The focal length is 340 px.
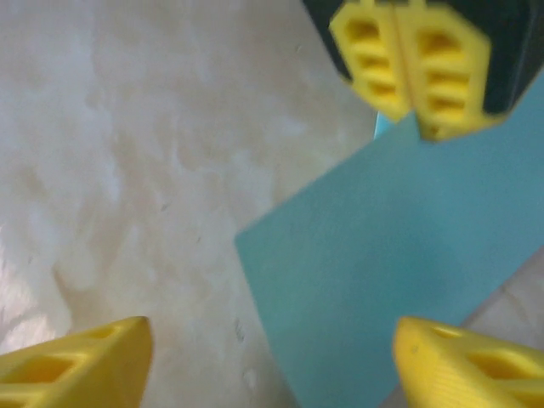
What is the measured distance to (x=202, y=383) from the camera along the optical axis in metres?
0.110

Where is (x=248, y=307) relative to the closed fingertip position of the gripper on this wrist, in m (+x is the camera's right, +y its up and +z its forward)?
(-0.009, 0.000, 0.025)

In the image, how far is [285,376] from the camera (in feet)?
0.382

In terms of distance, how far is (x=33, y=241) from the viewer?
10.3cm

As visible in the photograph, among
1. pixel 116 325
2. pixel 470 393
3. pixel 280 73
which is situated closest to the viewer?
pixel 470 393

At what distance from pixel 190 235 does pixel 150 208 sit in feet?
0.054

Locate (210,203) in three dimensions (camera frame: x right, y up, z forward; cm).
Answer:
(-2.2, 0.1, 12.1)

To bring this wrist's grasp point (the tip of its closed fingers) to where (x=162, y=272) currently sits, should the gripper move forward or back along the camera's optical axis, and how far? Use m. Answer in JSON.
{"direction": "forward", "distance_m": 0.019}

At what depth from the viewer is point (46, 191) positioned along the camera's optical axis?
10.6cm

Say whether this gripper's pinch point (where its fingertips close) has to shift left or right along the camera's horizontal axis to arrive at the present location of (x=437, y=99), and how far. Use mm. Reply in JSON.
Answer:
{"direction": "right", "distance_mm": 43}

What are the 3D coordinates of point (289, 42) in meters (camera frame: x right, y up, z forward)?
(0.007, 0.070, 0.142)

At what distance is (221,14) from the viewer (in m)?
0.135

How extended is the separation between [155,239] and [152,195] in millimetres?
15

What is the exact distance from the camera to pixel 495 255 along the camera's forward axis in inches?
5.90

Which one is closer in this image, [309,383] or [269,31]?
[309,383]

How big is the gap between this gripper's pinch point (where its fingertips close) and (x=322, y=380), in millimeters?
36

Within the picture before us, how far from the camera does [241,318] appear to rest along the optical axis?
0.117 m

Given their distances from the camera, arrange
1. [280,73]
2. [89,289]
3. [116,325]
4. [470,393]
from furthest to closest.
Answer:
[280,73] > [89,289] > [116,325] > [470,393]

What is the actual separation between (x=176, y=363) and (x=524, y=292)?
15.9 cm

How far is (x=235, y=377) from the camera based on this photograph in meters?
0.113

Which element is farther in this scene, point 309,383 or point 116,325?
point 309,383

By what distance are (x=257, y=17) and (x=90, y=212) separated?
10.2 centimetres

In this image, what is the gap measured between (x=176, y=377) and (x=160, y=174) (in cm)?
6.8

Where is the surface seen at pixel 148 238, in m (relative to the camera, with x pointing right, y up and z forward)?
(-0.042, -0.010, 0.113)

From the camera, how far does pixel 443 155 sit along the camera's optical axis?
0.402 feet

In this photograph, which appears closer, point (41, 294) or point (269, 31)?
point (41, 294)

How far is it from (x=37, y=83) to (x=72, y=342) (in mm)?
87
